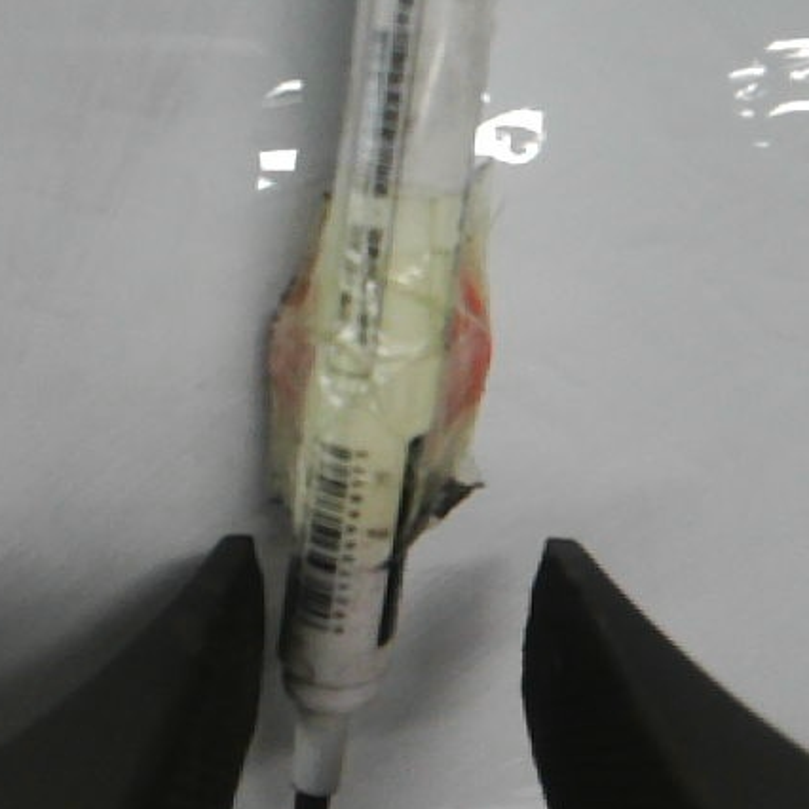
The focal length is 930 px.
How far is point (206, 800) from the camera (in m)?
0.083
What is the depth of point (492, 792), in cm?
15.3
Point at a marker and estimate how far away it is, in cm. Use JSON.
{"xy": [380, 333], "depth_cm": 10.2}
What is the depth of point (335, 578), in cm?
10.9
